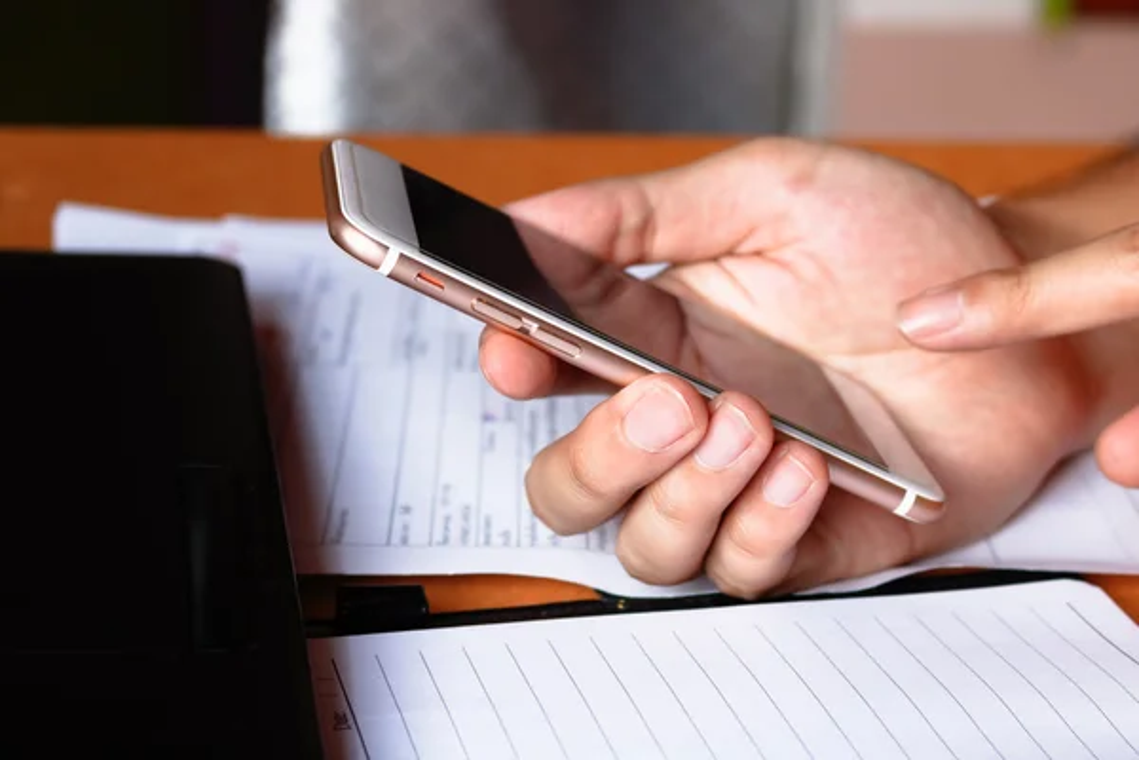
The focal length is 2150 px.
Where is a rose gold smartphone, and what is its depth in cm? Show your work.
Location: (602, 318)
Opposite edges: (323, 175), (938, 489)
Apparent size = sqrt((938 - 323)^2 + (489 - 175)^2) = 691 px
True size ≈ 12.8 cm
Depth = focal length * true size / apparent size = 2150 * 12.8 / 691 = 39.8 cm
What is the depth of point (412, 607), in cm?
39.6
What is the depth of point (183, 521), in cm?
37.8
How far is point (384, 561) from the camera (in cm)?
40.9
